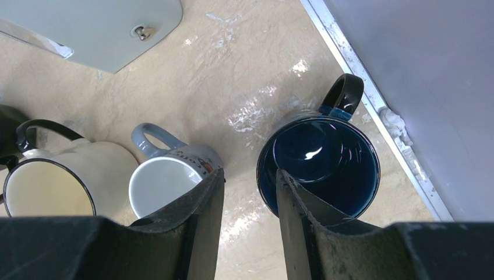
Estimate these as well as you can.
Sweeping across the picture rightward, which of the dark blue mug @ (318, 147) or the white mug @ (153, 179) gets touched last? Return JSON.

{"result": "the dark blue mug"}

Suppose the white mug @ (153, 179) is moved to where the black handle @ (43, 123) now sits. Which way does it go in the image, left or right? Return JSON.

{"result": "left"}

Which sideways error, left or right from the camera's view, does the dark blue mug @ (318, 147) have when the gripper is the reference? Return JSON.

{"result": "right"}

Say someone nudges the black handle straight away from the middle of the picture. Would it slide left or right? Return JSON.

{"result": "left"}

